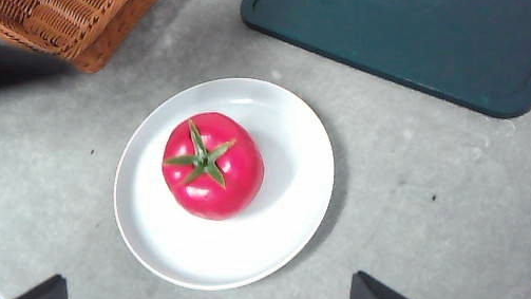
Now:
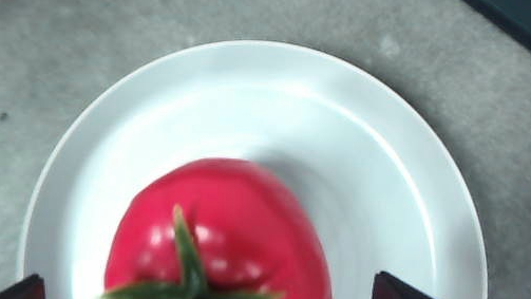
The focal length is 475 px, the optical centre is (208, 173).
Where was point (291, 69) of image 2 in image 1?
[232, 91]
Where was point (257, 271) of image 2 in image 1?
[222, 142]
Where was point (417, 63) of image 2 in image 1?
[290, 79]
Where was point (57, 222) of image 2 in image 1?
[129, 186]
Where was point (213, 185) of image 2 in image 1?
[200, 119]
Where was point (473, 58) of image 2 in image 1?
[314, 71]
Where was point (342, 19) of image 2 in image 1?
[253, 69]
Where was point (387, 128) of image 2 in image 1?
[280, 104]
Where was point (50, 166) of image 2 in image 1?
[123, 159]
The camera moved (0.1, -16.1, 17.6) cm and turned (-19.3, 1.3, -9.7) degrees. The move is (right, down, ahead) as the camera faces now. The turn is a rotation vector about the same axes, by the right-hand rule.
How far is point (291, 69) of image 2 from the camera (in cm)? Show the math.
In image 1: (232, 91)
Lens distortion: small
Without the rotation = (232, 91) rotated by (19.3, -1.3, 9.7) degrees = (253, -85)
Disparity in y = -85 - 69 = -154 px
Pixels from centre = -85 - 173 = -258 px
Depth = (focal length * move down - pixels from centre * move ahead) / disparity = (475 * (-16.1) - (-258) * 17.6) / (-154) = (-7647.5 - (-4540.8)) / (-154) = -3106.7 / (-154) = 20.2 cm
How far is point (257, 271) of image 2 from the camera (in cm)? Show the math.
In image 1: (222, 142)
Lens distortion: small
Without the rotation = (222, 142) rotated by (19.3, -1.3, 9.7) degrees = (232, -26)
Disparity in y = -26 - 271 = -297 px
Pixels from centre = -26 - 173 = -199 px
Depth = (focal length * move down - pixels from centre * move ahead) / disparity = (475 * (-16.1) - (-199) * 17.6) / (-297) = (-7647.5 - (-3502.4)) / (-297) = -4145.1 / (-297) = 14.0 cm
